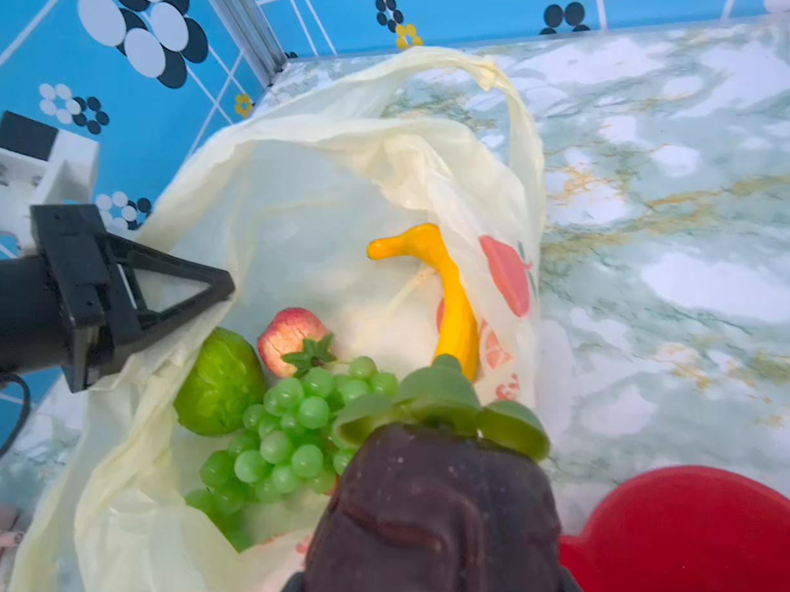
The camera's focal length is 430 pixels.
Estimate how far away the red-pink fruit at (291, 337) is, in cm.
30.1
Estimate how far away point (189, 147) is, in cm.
59.1
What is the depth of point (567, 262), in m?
0.31
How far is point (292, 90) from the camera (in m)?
0.58
